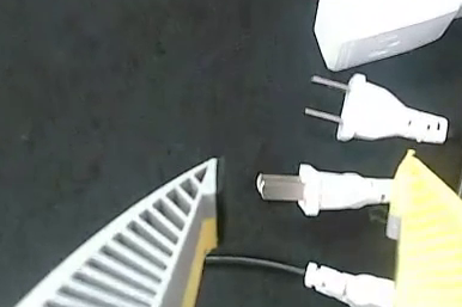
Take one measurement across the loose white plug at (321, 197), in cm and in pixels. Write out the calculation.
True size ≈ 1.5 cm
Edges: (319, 213), (326, 171)
Size in the image = √((326 - 319)² + (213 - 171)²) = 43 px
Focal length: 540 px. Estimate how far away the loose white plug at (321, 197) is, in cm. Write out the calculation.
Distance = focal length × true size / size in the image = 540 × 1.5 / 43 = 18.8 cm
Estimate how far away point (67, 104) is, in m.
0.211
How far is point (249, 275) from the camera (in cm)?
18.8
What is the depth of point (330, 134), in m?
0.205
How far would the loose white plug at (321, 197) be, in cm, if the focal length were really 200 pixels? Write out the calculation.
Distance = focal length × true size / size in the image = 200 × 1.5 / 43 = 7.0 cm
